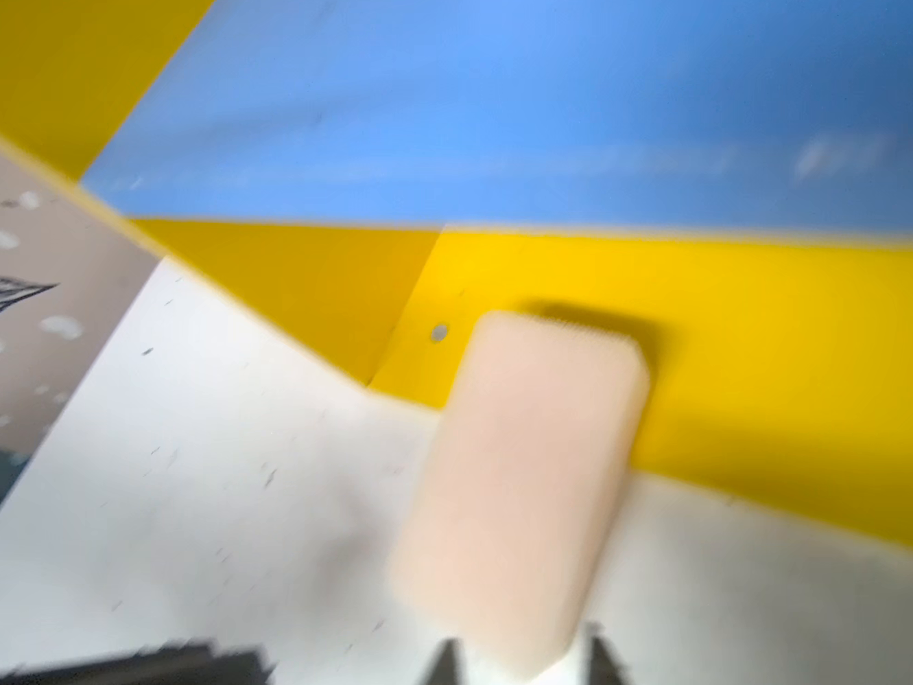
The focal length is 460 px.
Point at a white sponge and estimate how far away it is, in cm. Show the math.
Pixel: (499, 547)
Edge pixels: (428, 458), (609, 519)
Size in pixels = √((609 − 428)² + (519 − 458)²) = 191 px
True size ≈ 7.4 cm
Distance from the camera = focal length × true size / size in pixels = 460 × 7.4 / 191 = 17.8 cm
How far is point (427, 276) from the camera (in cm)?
26.0
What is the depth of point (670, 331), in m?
0.189
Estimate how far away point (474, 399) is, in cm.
18.4
